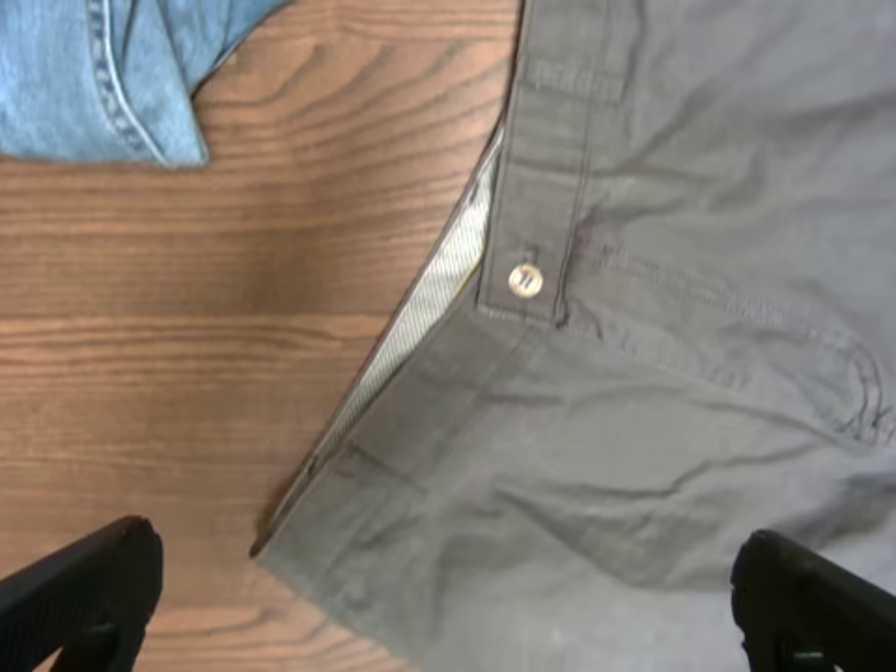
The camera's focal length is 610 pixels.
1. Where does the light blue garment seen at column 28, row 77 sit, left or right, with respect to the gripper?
left
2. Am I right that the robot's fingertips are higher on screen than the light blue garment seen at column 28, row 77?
no
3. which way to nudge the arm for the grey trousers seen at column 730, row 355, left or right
right
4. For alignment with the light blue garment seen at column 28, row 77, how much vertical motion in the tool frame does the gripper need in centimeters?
6.0 up
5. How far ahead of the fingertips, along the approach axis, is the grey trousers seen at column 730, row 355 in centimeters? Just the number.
19.9
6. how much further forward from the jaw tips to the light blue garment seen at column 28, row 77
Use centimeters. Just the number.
18.5
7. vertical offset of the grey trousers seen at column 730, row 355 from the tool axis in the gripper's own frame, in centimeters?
7.0 down
